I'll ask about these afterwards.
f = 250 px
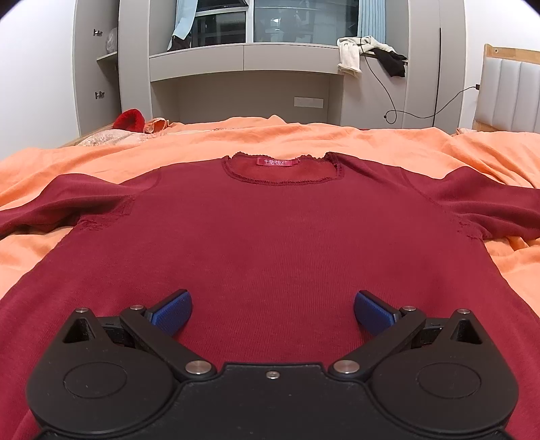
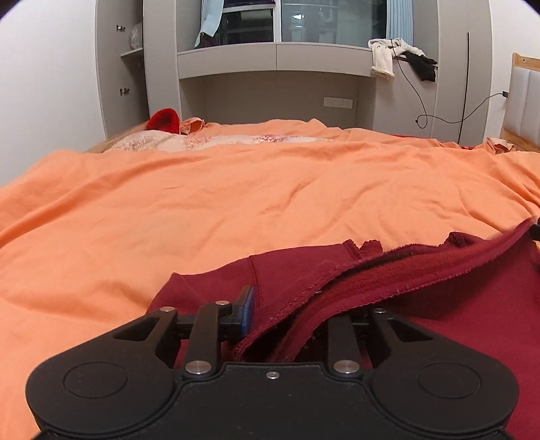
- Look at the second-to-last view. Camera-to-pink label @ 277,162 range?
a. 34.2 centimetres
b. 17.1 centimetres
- a
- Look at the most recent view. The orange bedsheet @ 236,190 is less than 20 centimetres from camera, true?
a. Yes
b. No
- b
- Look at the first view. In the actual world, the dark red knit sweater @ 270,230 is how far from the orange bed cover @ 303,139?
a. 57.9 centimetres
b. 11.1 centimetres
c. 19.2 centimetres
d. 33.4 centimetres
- d
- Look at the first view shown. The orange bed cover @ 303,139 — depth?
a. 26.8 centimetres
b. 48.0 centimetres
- b
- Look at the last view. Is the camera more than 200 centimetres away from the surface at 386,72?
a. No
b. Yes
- a
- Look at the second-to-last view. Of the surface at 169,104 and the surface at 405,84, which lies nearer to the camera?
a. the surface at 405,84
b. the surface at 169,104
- a
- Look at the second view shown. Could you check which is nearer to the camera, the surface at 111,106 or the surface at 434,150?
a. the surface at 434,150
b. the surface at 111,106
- a
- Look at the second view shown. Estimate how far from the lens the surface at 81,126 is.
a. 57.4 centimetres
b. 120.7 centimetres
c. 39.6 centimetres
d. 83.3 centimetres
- b
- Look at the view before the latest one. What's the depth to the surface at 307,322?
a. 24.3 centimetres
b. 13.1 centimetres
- b
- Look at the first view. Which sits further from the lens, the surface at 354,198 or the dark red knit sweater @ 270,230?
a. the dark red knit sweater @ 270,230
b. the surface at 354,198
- b
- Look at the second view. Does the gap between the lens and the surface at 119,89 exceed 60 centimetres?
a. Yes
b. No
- a
